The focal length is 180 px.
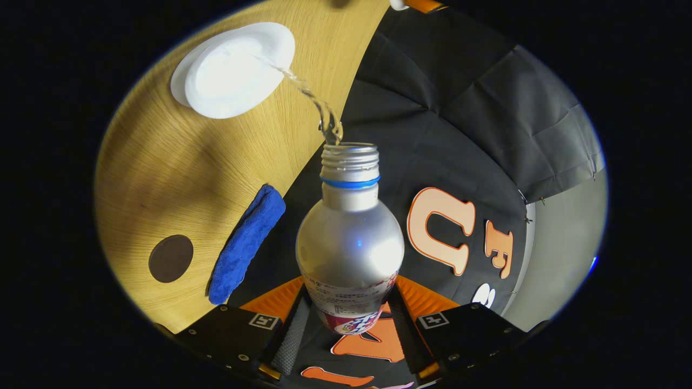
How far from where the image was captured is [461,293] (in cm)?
41.5

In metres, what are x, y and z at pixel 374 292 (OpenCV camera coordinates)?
(0.014, 0.057, 0.079)

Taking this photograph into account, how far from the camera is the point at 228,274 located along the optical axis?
0.261m

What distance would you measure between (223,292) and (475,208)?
0.842m

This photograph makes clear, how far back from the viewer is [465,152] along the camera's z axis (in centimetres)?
54.2

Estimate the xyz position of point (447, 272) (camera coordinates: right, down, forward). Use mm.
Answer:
(310, 259, 426)

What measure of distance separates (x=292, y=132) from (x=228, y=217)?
0.231 m

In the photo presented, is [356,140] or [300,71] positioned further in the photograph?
[356,140]

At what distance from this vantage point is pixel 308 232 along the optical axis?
0.082 meters

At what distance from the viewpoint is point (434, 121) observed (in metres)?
0.521

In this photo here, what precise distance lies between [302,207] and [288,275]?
0.207 meters

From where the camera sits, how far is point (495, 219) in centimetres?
56.1

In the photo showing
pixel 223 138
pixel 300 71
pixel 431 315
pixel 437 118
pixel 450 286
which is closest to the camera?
pixel 431 315

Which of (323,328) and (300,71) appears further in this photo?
(323,328)

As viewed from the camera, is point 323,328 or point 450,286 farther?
point 450,286

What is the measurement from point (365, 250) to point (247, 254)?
375mm

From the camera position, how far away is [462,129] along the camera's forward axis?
0.530m

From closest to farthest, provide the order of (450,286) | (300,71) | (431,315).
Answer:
(431,315) < (300,71) < (450,286)

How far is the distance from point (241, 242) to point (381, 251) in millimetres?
319

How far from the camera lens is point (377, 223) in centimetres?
7.8

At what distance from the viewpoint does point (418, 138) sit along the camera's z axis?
53.4 cm

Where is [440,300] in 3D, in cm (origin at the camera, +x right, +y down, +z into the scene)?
(5.7, 7.1, 7.8)

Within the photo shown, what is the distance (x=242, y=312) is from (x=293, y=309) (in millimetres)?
32
